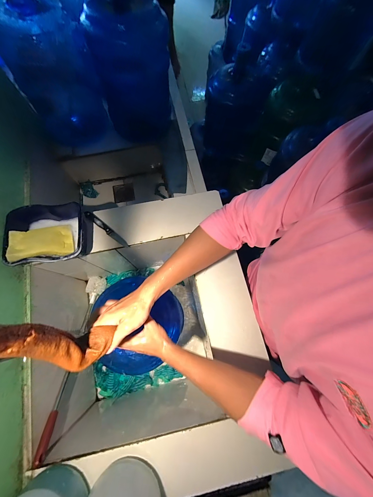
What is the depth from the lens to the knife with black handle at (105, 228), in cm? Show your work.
Edge pixels: (84, 211), (129, 246)
True size parallel to the image plane ≈ 17.4 cm
Size in the image = √((129 - 84)² + (246 - 211)²) = 57 px
Focal length ≈ 200 px
Distance from the camera = focal length · true size / size in the image = 200 · 17.4 / 57 = 61.1 cm
